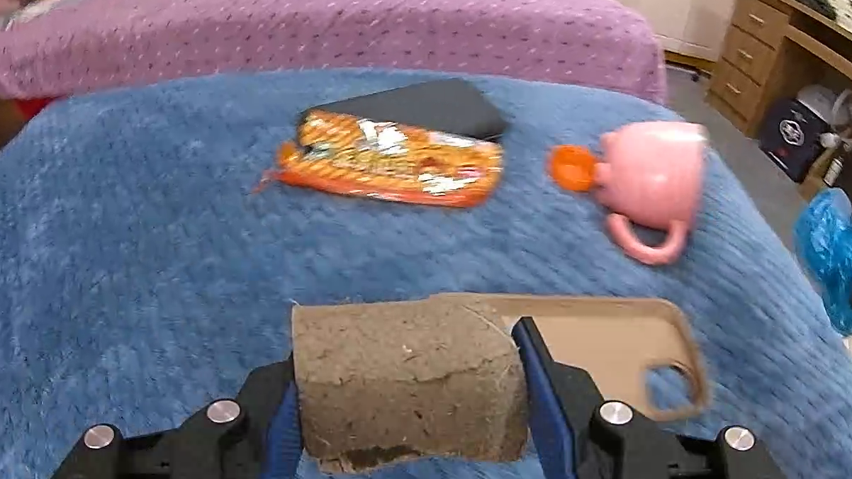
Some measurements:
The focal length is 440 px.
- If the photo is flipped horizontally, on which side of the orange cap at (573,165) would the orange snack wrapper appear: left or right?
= right
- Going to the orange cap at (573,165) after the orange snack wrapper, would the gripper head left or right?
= right
